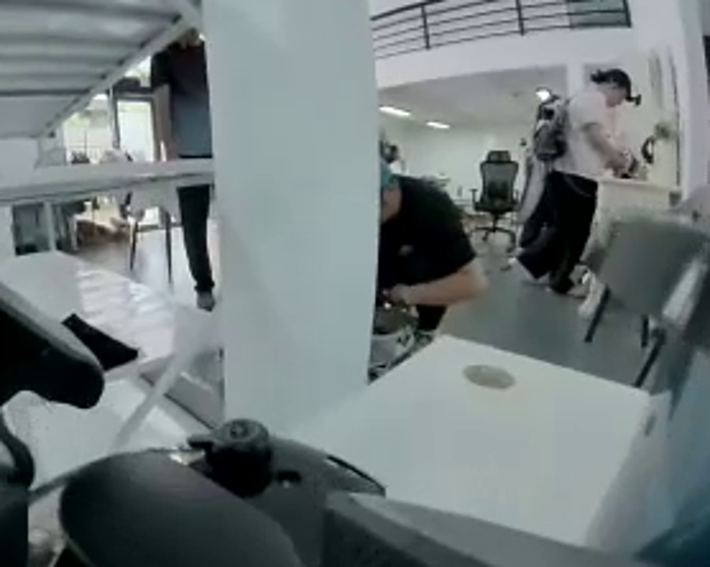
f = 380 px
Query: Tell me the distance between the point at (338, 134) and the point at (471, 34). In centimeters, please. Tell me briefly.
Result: Between the point at (338, 134) and the point at (471, 34), the distance is 608.8cm.
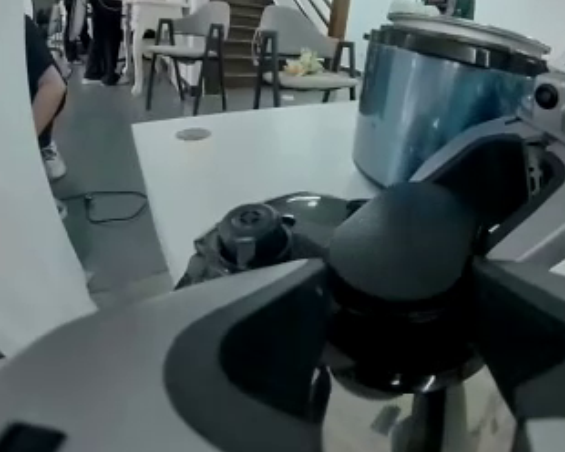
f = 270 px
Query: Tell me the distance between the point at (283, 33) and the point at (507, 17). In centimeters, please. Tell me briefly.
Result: Between the point at (283, 33) and the point at (507, 17), the distance is 260.9cm.
